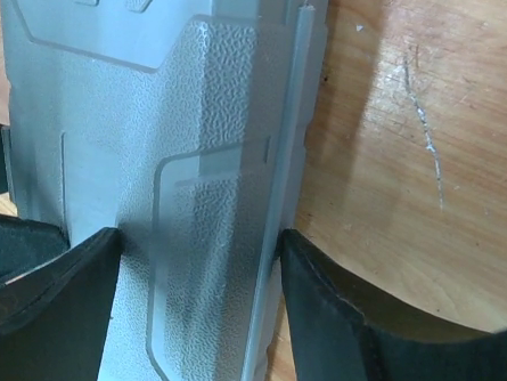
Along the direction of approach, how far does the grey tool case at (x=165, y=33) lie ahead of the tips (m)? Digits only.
0.019

